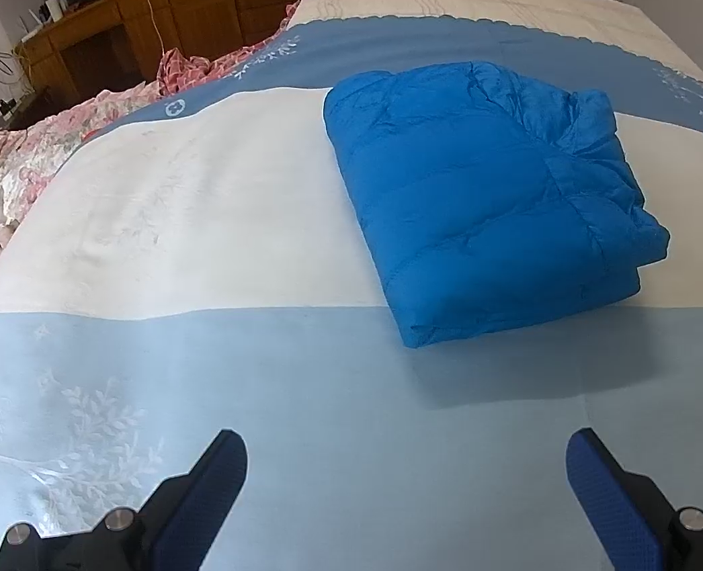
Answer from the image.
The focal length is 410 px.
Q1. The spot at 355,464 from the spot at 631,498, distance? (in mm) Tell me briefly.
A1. Estimated: 232 millimeters.

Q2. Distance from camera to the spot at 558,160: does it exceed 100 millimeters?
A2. Yes.

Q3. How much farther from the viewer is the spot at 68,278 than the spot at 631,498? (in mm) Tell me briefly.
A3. 335 millimeters behind.

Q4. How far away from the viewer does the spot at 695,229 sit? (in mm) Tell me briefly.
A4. Maybe 370 millimeters.

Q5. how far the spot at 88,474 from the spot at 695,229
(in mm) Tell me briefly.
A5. I'd say 692 millimeters.

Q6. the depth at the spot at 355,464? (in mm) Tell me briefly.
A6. Maybe 274 millimeters.

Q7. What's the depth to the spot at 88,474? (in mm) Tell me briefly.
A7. Approximately 283 millimeters.

